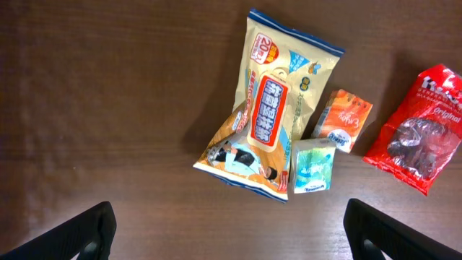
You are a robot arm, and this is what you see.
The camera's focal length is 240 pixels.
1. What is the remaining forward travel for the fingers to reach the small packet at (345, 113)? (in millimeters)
225 millimeters from the fingertips.
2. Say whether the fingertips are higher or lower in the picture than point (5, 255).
In the picture, the fingertips appear higher than point (5, 255).
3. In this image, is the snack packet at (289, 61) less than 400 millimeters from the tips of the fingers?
yes
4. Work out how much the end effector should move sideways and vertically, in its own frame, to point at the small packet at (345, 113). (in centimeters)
Shift 15.5 centimeters to the right and 4.6 centimeters down.
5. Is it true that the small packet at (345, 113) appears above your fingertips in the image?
Yes.
